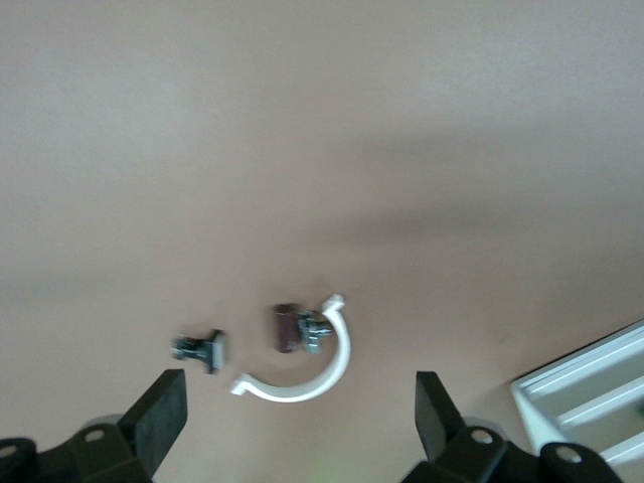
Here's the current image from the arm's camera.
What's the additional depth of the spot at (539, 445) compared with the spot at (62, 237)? around 13.9 cm
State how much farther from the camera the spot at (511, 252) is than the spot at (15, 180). around 10.4 cm
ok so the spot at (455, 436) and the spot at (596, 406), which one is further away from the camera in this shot the spot at (596, 406)
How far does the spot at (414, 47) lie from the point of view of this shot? around 45.3 cm
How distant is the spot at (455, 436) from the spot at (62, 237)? around 50.7 cm
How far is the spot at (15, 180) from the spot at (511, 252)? around 63.1 cm
